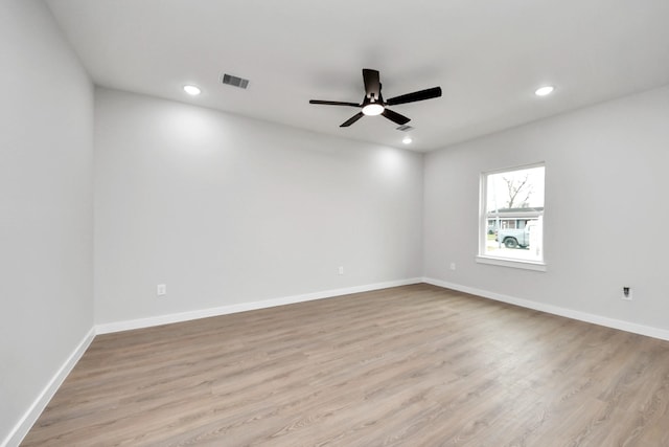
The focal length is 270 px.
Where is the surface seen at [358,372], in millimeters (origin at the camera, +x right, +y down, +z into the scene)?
(193, 1220, 2234)

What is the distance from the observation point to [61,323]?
2.06 m

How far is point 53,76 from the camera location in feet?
6.47

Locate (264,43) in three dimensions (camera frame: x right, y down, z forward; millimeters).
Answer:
(-581, -1503, 2273)

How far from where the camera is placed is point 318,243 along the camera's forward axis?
441 centimetres

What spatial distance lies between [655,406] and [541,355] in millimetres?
731

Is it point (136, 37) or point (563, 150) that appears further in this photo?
point (563, 150)

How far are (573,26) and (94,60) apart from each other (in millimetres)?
4033

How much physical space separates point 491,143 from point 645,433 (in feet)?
12.9

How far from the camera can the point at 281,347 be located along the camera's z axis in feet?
8.84

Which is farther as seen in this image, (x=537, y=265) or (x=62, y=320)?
(x=537, y=265)

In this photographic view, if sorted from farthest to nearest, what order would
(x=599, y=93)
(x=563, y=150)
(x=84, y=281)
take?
(x=563, y=150) > (x=599, y=93) > (x=84, y=281)

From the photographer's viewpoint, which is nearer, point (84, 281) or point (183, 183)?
point (84, 281)

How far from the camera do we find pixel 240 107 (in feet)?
11.5

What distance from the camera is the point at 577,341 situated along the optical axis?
9.23ft

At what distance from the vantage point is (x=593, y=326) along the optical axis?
3.25m

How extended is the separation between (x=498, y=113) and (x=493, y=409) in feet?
11.4

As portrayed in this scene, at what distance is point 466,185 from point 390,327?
3032mm

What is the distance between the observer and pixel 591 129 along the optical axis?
134 inches

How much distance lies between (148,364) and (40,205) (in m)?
1.48

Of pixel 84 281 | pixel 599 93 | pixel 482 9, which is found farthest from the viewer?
pixel 599 93

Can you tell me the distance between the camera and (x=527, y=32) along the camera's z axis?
2123 mm

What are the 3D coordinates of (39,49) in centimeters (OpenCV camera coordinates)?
(-193, -113, 177)
